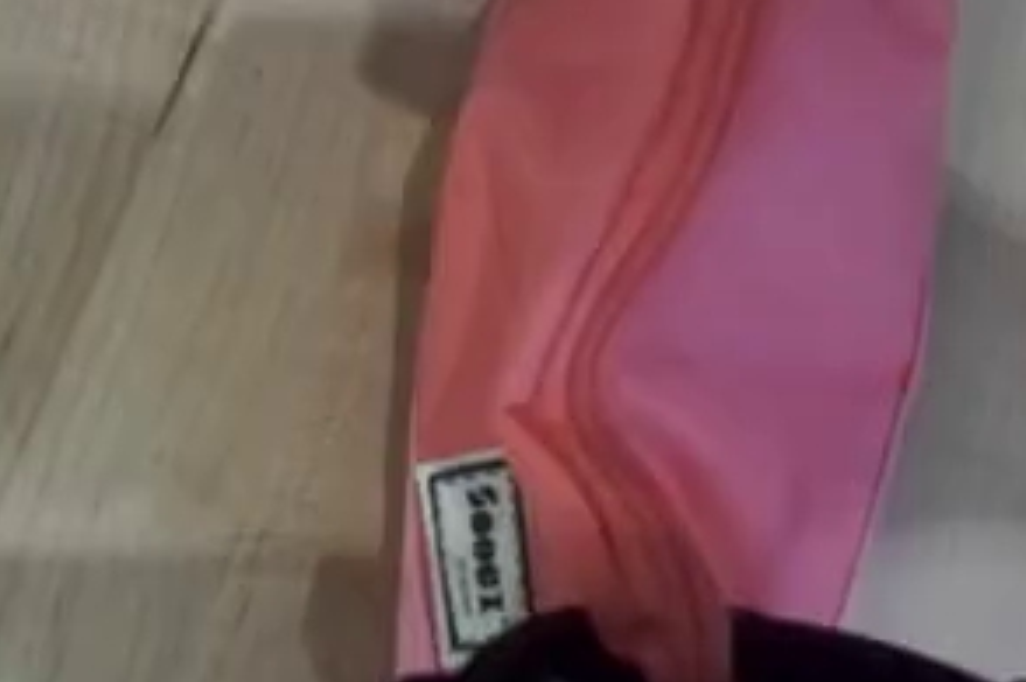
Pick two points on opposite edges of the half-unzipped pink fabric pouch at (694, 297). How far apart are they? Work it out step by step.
True size: about 8.3 cm
Edges: (436, 256), (920, 333)
Size in the image = sqrt((920 - 436)^2 + (333 - 256)^2) = 490 px
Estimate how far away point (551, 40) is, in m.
0.204
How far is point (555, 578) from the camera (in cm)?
18.5
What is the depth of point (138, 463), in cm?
25.4
